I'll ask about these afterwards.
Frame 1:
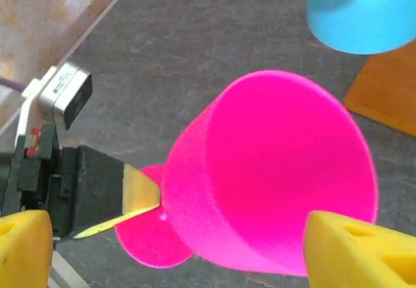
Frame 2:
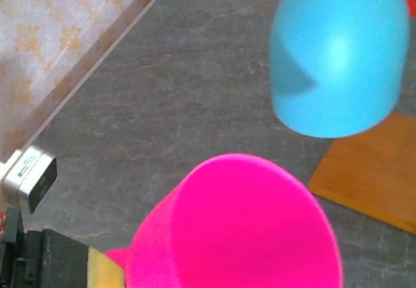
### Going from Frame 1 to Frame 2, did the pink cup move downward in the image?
yes

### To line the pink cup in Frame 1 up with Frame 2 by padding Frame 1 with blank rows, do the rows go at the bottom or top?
top

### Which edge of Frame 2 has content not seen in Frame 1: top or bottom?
top

